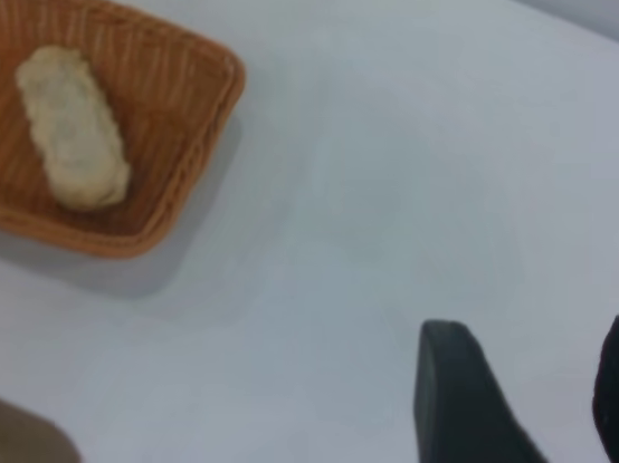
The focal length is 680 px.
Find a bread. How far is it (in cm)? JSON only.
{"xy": [74, 128], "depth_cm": 52.2}
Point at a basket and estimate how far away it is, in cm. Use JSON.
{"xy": [173, 84], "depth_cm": 56.8}
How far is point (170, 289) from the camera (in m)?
0.536
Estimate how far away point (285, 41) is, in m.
0.658
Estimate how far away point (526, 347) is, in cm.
54.7
